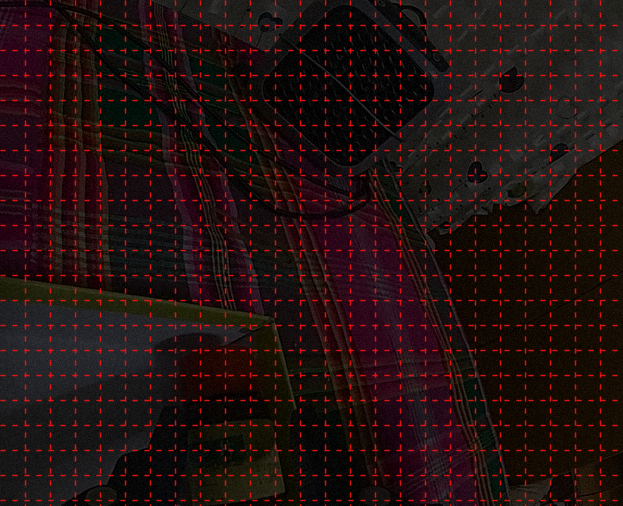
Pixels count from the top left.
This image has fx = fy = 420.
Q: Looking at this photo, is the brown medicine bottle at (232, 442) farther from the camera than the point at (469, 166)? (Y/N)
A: N
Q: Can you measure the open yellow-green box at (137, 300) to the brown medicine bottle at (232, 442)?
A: ~52 millimeters
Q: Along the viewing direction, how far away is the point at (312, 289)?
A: ~240 millimeters
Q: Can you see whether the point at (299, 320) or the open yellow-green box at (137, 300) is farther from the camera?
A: the point at (299, 320)
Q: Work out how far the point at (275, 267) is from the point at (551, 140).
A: ~845 millimeters
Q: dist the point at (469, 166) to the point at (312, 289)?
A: ~773 millimeters
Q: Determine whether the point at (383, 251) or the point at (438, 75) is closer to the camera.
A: the point at (438, 75)
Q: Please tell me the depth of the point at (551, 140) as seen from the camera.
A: ~793 millimeters
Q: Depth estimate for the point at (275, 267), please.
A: ~226 millimeters
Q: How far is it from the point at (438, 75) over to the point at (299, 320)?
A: ~198 millimeters
